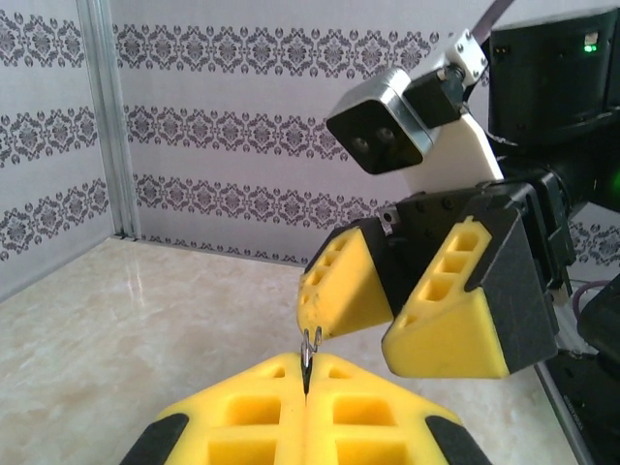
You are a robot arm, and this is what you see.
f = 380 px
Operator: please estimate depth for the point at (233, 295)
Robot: about 56.8cm
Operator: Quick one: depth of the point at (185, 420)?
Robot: about 6.3cm
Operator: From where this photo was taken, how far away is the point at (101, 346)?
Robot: about 45.5cm
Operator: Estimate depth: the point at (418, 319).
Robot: about 13.0cm
